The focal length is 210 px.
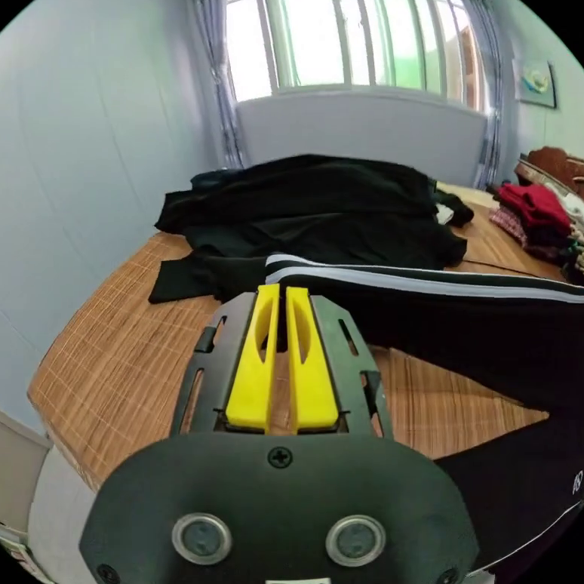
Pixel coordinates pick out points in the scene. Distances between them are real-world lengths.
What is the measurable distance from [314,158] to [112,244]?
57.10 inches

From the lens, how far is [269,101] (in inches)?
63.79

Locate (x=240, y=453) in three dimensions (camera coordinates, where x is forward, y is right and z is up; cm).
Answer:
(4.6, -1.3, -4.3)

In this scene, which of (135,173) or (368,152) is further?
(368,152)

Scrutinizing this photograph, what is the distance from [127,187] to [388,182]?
5.549 ft

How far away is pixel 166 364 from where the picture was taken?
1.236ft

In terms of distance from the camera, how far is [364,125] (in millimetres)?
1609

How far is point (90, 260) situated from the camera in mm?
1009

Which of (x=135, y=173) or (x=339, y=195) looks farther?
(x=135, y=173)

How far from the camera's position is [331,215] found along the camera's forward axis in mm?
540

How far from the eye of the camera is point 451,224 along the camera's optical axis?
69.1 cm

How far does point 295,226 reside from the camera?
560 millimetres

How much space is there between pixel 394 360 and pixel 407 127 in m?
2.250

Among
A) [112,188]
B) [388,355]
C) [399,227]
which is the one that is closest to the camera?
[388,355]

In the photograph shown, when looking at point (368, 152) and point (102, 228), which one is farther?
point (368, 152)

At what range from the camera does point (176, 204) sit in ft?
2.386

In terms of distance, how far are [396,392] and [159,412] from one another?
1.374 ft

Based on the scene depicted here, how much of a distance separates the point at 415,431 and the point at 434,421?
1.55 inches

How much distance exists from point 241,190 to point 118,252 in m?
1.219

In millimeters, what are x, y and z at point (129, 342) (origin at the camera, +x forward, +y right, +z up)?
(412, -388, -123)

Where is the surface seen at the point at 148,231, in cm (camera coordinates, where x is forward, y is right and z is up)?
(146.9, -117.6, 50.2)

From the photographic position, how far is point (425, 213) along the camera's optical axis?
0.527 metres

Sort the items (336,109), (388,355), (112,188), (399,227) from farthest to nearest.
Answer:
(336,109)
(112,188)
(399,227)
(388,355)
